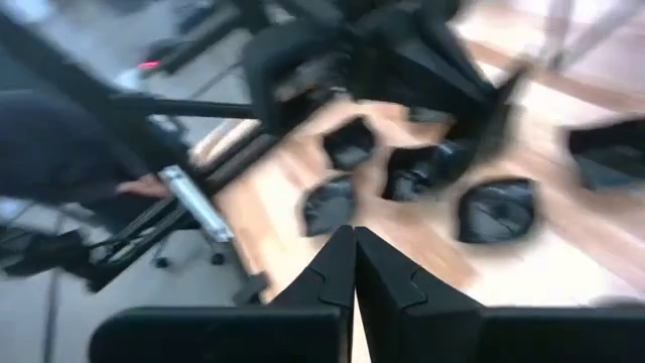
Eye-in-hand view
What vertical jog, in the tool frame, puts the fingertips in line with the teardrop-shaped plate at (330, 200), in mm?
down by 137 millimetres
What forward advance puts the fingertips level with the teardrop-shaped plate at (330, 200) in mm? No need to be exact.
approximately 347 millimetres
